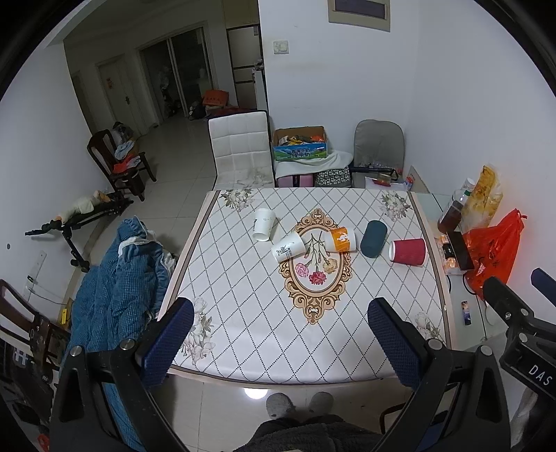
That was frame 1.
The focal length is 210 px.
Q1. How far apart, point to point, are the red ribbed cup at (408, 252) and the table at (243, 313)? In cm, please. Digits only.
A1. 50.2

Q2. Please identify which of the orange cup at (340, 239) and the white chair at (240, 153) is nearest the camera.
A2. orange cup

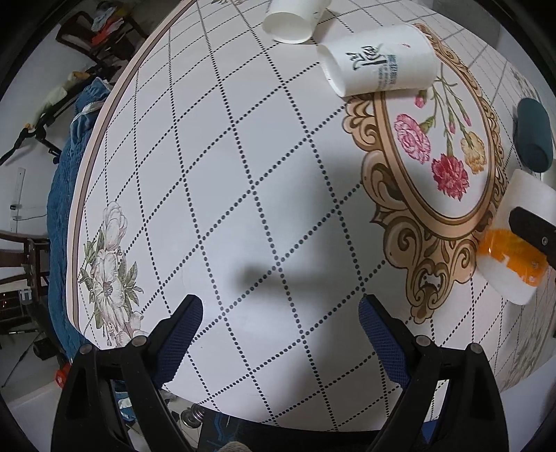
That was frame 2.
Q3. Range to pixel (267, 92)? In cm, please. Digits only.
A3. 16.4

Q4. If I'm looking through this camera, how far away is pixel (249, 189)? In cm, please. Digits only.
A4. 16.5

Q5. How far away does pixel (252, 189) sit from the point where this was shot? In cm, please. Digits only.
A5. 16.5

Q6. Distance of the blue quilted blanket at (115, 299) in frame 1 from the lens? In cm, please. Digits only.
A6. 80.3

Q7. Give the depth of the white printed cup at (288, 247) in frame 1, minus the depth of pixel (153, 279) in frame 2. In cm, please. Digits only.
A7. 41.9

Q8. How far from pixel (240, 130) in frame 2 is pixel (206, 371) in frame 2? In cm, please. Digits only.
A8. 22.5

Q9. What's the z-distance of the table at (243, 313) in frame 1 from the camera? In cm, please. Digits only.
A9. 53.8

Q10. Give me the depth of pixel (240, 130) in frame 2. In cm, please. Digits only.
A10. 16.7

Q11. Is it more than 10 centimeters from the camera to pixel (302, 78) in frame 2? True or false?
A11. true

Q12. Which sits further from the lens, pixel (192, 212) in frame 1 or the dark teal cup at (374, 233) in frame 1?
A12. pixel (192, 212) in frame 1

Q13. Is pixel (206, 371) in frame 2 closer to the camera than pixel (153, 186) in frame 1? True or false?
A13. true

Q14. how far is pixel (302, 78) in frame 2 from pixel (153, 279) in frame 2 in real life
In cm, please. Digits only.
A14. 23.7

